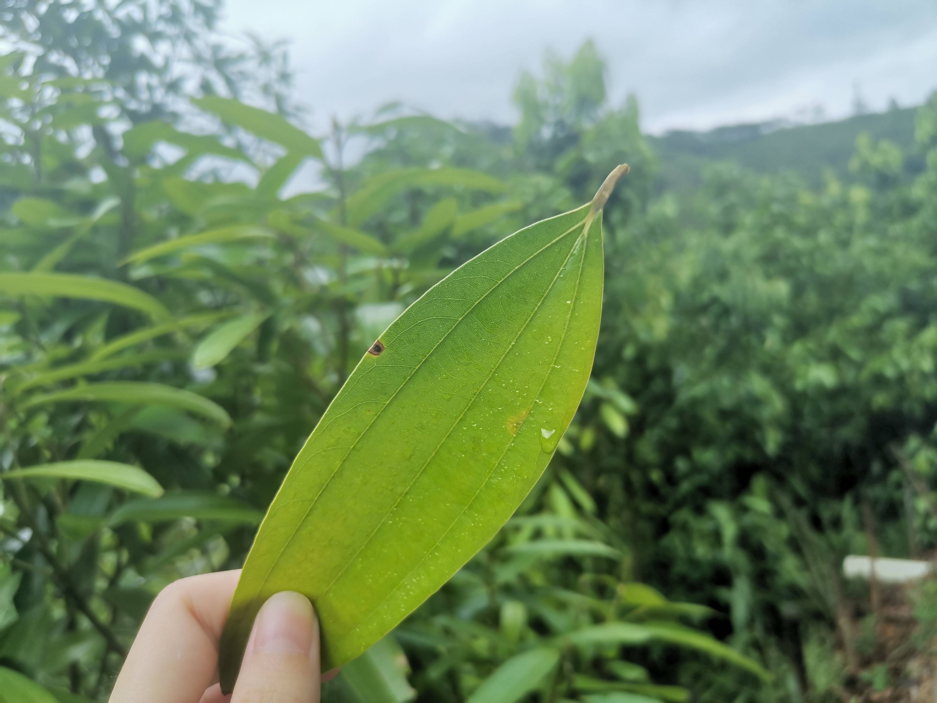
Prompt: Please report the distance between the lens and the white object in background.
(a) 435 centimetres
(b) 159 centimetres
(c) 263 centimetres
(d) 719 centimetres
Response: (a)

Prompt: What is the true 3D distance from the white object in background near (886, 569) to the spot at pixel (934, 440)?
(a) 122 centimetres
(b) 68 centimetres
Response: (a)

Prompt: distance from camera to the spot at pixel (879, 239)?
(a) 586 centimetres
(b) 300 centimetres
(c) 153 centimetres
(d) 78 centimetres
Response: (a)

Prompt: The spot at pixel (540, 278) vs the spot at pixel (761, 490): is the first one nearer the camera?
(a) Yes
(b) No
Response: (a)

